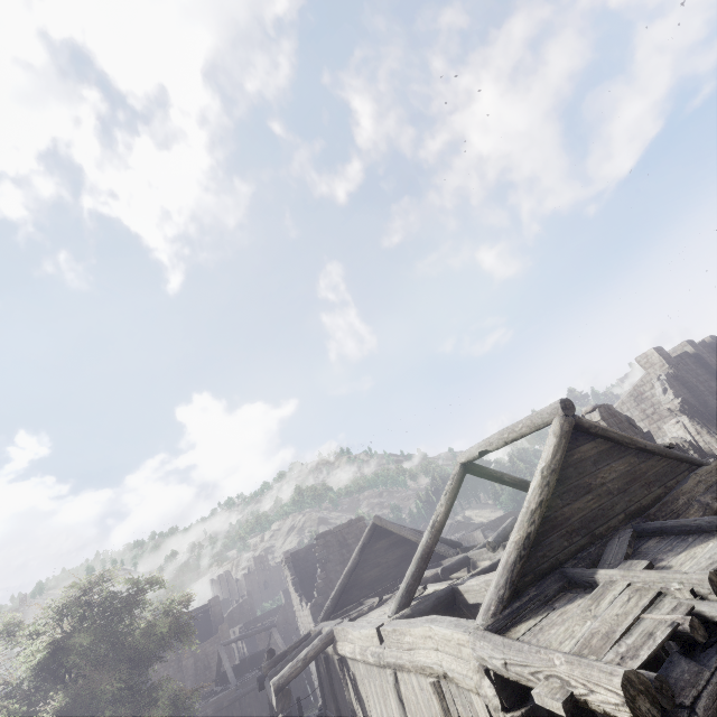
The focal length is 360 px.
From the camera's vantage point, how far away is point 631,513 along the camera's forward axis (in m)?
7.81

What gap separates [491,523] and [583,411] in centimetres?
3691

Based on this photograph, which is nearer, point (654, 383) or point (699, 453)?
point (699, 453)

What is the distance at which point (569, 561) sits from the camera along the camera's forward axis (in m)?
6.71

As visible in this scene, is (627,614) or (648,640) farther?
(627,614)

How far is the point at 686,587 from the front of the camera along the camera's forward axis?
480cm

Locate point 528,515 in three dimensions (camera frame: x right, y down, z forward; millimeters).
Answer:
(3253, 3017, 6871)

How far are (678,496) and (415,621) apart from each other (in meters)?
6.74

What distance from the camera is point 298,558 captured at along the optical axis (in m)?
30.4

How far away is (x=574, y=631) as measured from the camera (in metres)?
4.89

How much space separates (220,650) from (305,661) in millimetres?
28186

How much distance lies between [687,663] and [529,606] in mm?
2183

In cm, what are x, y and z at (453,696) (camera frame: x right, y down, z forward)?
(168, 598, 635)

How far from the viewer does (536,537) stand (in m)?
6.78

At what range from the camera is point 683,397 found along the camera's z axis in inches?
804

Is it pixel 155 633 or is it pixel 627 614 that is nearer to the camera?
pixel 627 614

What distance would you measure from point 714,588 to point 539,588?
2378 millimetres

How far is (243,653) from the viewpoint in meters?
61.9

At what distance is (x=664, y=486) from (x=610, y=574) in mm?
4345

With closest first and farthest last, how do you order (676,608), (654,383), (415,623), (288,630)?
(676,608), (415,623), (654,383), (288,630)

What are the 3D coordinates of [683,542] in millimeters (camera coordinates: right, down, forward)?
(5695, 3225, 6273)

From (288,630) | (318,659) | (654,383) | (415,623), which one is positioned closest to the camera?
(415,623)

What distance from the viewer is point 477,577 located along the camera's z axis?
9453 millimetres
